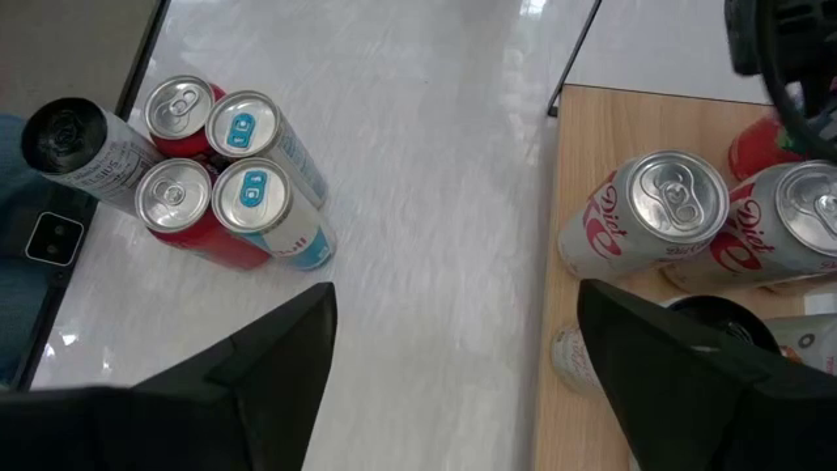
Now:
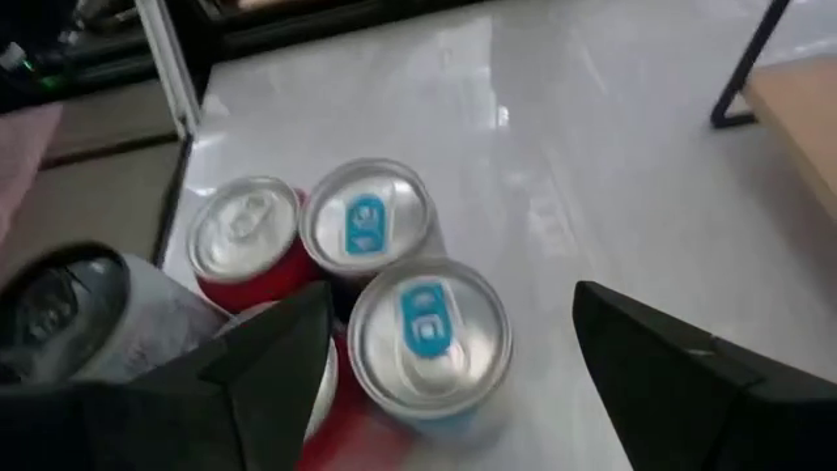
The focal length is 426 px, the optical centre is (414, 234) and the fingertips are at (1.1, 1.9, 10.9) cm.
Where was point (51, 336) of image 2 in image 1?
[63, 148]
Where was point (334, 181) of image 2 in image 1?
[233, 98]
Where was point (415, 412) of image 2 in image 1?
[239, 230]
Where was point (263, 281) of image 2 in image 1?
[183, 143]
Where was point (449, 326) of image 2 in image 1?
[262, 194]
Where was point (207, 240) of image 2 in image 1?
[157, 108]
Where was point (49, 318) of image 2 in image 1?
[62, 138]
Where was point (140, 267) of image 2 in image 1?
[114, 121]
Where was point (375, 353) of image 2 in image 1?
[225, 200]
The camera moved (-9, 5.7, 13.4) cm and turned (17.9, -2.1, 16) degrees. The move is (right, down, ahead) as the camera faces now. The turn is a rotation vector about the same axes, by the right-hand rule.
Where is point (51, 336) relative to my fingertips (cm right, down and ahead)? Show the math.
Match in image 1: (63, 148)
Lens distortion: too large to triangulate
Depth ≈ 13.4 cm
Right of the camera ≈ -11.6 cm
Down from the camera ≈ 3.3 cm
Offset = (right, down, depth) − fingertips = (-11.6, 3.3, 13.4) − (1.1, 1.9, 10.9) = (-12.7, 1.4, 2.5) cm
Between the fingers? no
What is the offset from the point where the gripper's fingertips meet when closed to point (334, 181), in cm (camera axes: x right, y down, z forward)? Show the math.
Match in image 1: (233, 98)
Lens distortion: small
With the camera's turn undone = (233, 98) rotated by (-17.9, 2.1, -16) degrees = (245, 285)
Disparity in y = 285 − 181 = 104 px
Pixels from centre = 285 − 234 = 51 px
Depth = (focal length × move down − pixels from centre × move ahead) / disparity = (426 × 5.7 − 51 × 13.4) / 104 = (2428.2 − 683.4) / 104 = 1744.8 / 104 = 16.8 cm
Right of the camera = (x − centre x) × depth / focal length = (334 − 414) × 16.8 / 426 = -3.2 cm
Down from the camera = (y − centre y) × depth / focal length = (181 − 234) × 16.8 / 426 = -2.1 cm
Offset = (right, down, depth) − fingertips = (-3.2, -2.1, 16.8) − (1.1, 1.9, 10.9) = (-4.3, -4.0, 5.9) cm
Between the fingers? no
